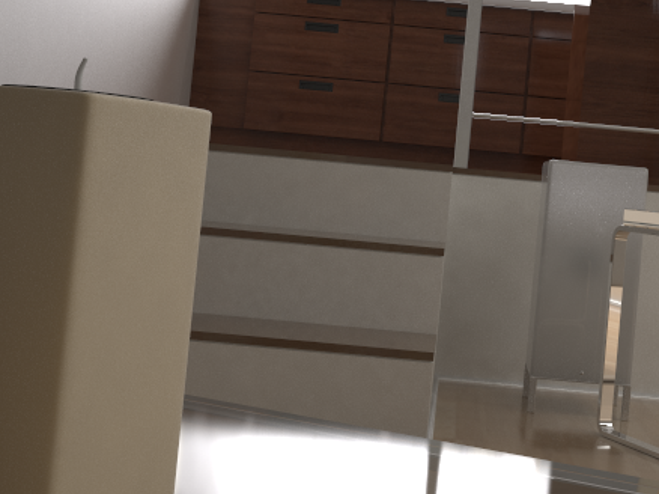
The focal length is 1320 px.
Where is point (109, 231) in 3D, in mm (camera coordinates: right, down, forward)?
(-69, -6, 424)

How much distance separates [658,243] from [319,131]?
10.4 ft

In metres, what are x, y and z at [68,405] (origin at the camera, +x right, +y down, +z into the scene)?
(-0.08, 0.05, 0.42)

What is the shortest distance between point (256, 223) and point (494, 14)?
337 centimetres

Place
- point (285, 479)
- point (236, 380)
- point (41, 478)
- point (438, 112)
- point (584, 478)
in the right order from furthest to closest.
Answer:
point (438, 112) → point (236, 380) → point (584, 478) → point (285, 479) → point (41, 478)

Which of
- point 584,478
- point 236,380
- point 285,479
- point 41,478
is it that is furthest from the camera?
point 236,380

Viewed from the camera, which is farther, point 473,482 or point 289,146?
point 289,146

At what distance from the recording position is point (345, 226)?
2583 millimetres

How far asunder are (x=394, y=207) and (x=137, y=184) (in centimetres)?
215

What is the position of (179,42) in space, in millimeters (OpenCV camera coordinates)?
(-624, -857, 5556)

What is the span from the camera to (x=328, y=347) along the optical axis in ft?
6.86

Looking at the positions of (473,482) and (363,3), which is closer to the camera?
(473,482)

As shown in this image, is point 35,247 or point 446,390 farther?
point 446,390

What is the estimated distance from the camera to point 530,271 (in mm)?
2799

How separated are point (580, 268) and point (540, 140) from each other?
130 inches

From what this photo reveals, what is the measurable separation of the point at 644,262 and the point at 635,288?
325 millimetres

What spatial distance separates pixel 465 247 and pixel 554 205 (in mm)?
371

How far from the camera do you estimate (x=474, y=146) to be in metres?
5.74

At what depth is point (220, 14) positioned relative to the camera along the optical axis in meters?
5.84

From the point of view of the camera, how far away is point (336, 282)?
2.34 m

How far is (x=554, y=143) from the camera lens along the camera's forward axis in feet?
18.7

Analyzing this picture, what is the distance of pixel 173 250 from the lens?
0.45 metres

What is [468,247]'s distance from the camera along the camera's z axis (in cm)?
281
